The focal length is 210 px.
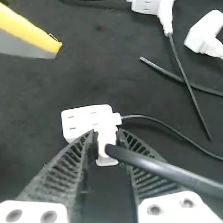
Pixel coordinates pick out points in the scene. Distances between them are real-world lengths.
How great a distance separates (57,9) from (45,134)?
16.6 cm

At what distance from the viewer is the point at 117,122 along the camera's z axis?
0.637 feet

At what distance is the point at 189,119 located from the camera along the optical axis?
0.226 m

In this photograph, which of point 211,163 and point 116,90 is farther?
point 116,90

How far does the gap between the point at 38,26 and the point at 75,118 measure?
15.1cm

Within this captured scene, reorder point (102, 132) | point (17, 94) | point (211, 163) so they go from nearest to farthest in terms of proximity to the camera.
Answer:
point (102, 132) < point (211, 163) < point (17, 94)

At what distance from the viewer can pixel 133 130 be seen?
8.72 inches

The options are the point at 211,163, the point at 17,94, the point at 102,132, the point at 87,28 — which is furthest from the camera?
the point at 87,28

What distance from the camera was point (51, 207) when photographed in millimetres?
76

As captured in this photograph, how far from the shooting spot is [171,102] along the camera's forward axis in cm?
23.2

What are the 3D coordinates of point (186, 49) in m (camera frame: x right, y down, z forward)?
(0.093, -0.077, 0.258)

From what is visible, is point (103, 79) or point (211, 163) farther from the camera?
point (103, 79)

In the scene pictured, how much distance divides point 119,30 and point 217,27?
0.117m

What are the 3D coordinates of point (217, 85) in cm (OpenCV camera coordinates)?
(12.4, -3.1, 24.1)

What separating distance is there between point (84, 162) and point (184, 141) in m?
0.143

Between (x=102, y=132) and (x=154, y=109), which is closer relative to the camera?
(x=102, y=132)

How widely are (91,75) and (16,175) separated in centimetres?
12.7

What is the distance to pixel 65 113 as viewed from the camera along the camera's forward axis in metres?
0.191

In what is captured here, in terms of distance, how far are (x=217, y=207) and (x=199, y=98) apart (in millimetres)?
112

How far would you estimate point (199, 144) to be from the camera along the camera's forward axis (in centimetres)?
21.6

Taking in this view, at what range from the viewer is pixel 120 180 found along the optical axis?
8.02 inches

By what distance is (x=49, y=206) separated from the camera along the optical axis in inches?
3.00

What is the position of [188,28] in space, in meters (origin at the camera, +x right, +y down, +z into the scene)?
(0.100, -0.108, 0.269)
